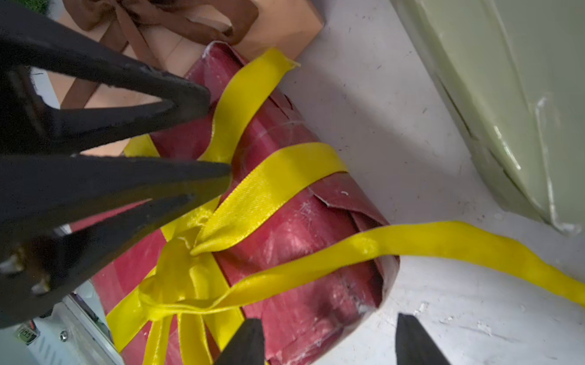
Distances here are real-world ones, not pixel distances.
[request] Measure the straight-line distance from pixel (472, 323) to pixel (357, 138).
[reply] 4.6 inches
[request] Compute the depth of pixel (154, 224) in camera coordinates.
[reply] 4.7 inches
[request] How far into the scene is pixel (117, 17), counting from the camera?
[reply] 7.1 inches
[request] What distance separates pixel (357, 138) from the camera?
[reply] 7.3 inches
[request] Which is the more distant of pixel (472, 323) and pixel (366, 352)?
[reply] pixel (366, 352)
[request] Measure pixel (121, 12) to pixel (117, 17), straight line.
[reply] 0.2 inches
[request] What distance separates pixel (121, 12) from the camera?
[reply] 7.0 inches
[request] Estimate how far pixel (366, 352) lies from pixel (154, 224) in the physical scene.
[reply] 5.7 inches
